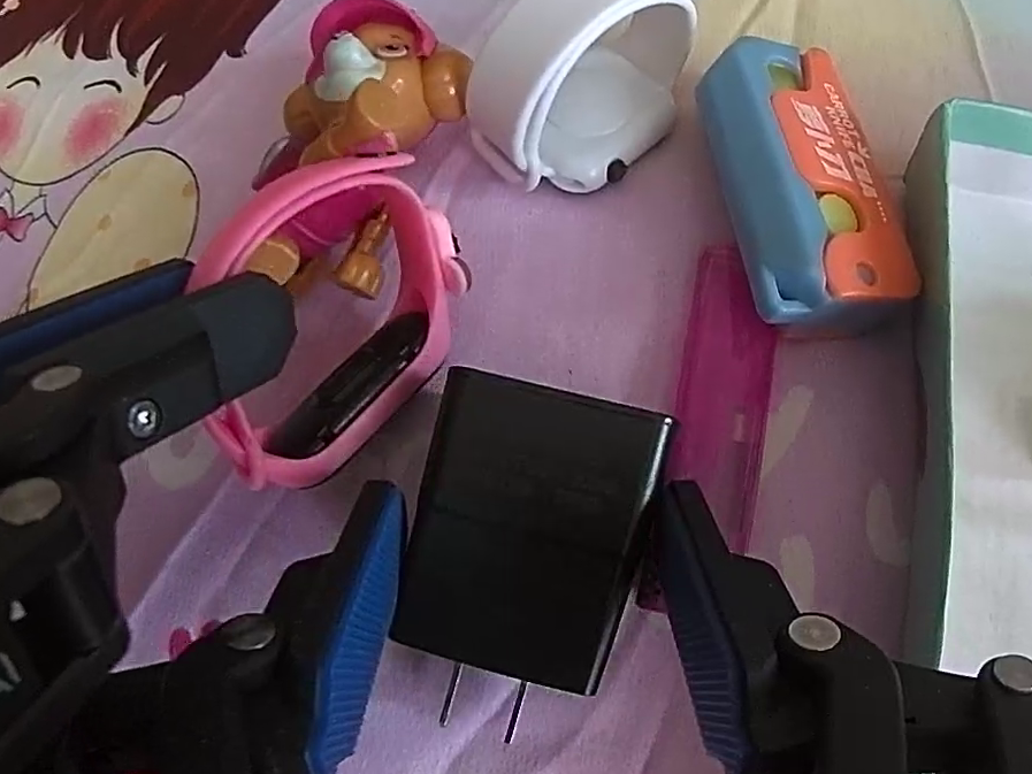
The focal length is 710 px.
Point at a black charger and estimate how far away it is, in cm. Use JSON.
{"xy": [532, 536], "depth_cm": 11.2}
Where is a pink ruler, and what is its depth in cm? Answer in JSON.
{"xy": [723, 376], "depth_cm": 14.3}
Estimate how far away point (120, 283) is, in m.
0.112
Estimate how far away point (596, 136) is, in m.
0.164
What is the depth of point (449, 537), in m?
0.114
